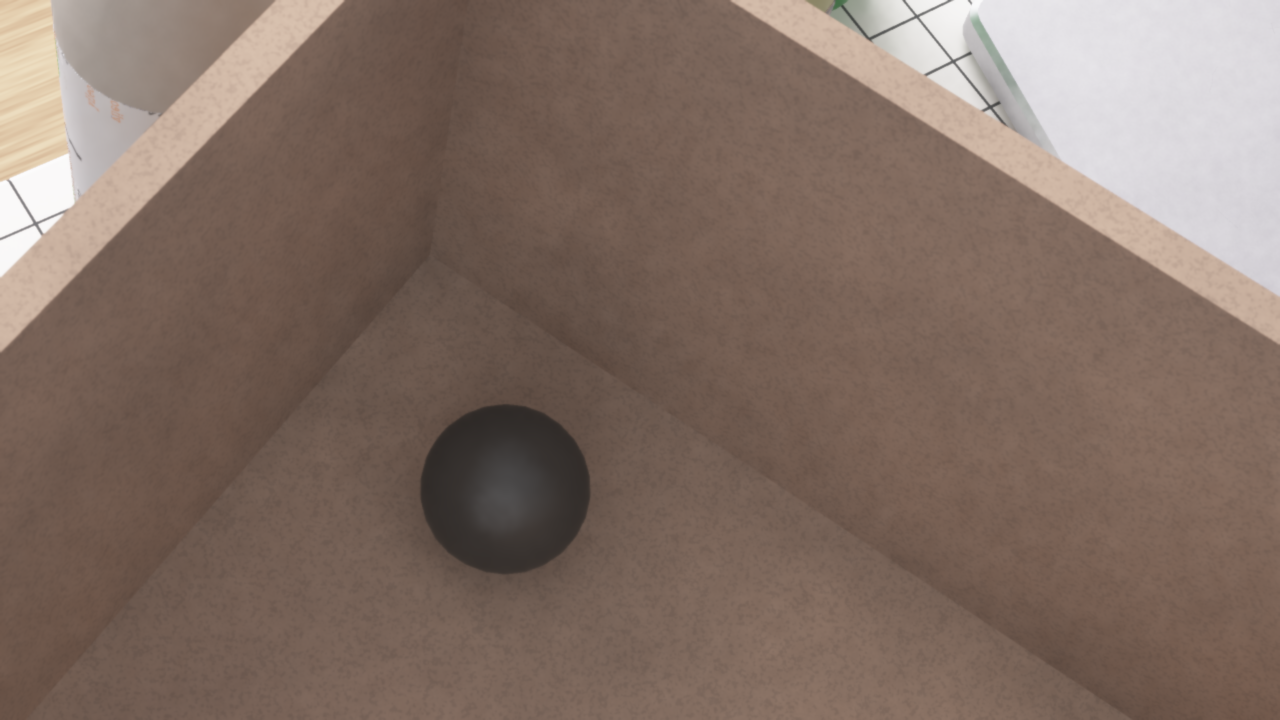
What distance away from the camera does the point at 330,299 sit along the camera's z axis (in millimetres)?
551

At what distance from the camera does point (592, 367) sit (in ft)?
1.97

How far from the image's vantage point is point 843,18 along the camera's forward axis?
676 mm

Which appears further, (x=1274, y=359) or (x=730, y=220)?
(x=730, y=220)

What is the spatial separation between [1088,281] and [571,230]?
150mm

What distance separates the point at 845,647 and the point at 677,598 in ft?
0.15

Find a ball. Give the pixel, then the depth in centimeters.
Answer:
(505,489), 53.5 centimeters

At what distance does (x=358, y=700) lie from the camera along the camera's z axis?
54.6 cm

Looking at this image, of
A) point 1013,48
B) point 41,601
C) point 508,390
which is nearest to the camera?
point 41,601

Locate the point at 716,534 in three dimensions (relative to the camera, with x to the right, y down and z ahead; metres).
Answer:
(0.020, 0.046, 0.583)

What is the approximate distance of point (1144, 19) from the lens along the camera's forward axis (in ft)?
2.23

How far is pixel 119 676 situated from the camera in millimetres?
539

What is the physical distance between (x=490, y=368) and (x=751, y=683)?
0.11 metres

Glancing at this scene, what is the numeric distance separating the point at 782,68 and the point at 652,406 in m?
0.16

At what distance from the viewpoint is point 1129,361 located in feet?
1.53

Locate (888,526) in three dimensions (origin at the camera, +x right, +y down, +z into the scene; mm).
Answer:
(65, 43, 576)

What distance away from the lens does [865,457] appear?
55.7cm

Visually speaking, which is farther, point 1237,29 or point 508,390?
point 1237,29
